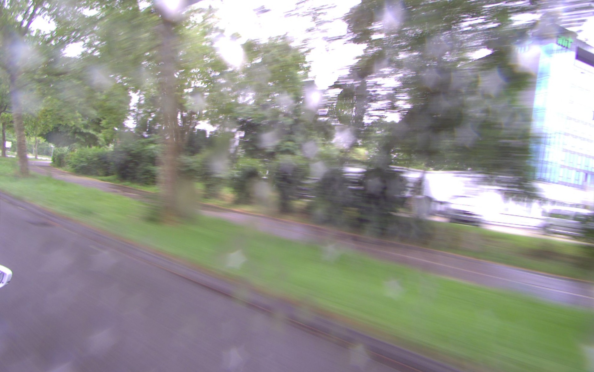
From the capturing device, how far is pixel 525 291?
560 centimetres

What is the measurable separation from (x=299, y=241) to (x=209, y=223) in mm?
2755

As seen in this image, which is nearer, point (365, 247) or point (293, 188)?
point (365, 247)

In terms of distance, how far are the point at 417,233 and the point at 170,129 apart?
8.98m

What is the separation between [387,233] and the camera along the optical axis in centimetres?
1200

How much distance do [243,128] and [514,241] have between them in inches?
887

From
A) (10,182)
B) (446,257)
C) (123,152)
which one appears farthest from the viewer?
(123,152)

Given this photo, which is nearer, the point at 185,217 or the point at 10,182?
the point at 185,217

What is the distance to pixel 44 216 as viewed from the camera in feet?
27.5

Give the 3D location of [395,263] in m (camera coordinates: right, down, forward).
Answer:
(2.41, 1.65, 7.60)

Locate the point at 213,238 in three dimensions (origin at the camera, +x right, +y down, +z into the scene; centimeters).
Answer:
(-191, 95, 683)

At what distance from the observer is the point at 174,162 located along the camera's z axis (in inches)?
328

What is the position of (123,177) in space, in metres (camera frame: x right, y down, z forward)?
(-14.29, -1.30, 24.95)

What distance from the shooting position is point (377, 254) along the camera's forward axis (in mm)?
8832

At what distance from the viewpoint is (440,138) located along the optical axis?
9265mm

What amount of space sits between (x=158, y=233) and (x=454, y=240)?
10.2m

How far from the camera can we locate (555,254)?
397 inches

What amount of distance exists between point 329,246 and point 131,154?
20.9 meters

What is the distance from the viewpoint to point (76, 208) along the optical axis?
915 centimetres

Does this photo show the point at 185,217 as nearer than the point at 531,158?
Yes

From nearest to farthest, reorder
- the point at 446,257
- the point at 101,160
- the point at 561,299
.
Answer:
1. the point at 561,299
2. the point at 446,257
3. the point at 101,160

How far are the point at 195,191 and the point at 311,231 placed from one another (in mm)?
12301

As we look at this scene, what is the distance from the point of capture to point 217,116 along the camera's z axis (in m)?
12.1
